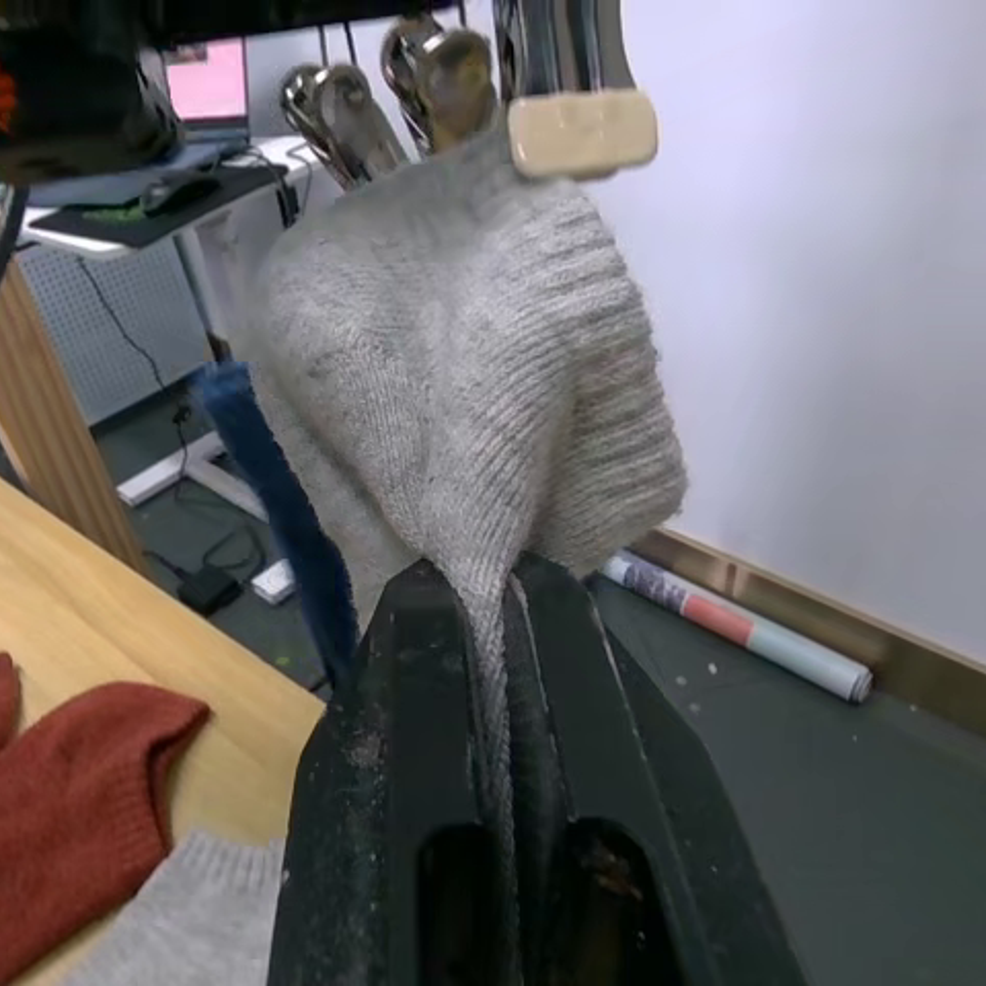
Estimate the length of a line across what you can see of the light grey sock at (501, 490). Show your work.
True size ≈ 4.7 cm
Endpoints: (346, 562), (669, 414)
Size in pixels = √((669 − 346)² + (562 − 414)²) = 355 px
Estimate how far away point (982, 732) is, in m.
0.93
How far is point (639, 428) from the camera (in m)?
0.10
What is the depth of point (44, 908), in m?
0.25
